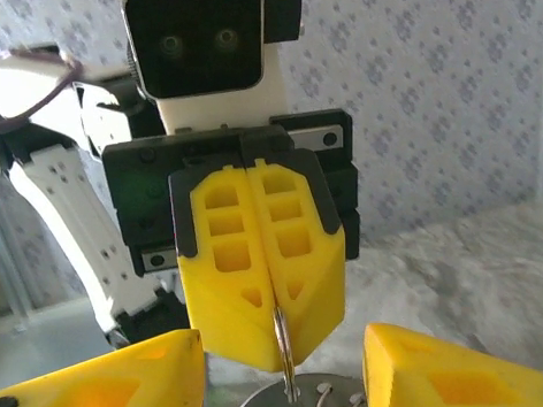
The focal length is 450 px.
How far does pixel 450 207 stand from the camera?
0.89m

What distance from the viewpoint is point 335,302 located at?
136mm

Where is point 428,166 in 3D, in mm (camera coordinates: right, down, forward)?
(299, -72, 846)

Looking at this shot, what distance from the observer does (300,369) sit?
564 mm

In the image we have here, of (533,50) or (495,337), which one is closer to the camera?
(495,337)

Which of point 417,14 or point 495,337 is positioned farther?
point 417,14

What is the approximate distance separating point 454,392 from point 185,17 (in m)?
0.12

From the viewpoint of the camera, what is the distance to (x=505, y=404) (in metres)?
0.06

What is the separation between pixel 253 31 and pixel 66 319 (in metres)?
0.72

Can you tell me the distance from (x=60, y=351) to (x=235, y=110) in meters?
0.63

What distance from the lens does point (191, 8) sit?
0.452 ft

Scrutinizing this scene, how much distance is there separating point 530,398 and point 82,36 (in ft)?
2.39

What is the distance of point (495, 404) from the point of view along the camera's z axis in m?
0.07

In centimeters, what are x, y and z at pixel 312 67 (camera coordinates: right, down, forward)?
(6.8, -22.7, 73.6)

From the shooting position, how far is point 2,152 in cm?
44.2

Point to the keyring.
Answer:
(287, 360)

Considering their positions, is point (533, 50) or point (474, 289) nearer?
point (474, 289)

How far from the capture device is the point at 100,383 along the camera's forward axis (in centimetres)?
7.4
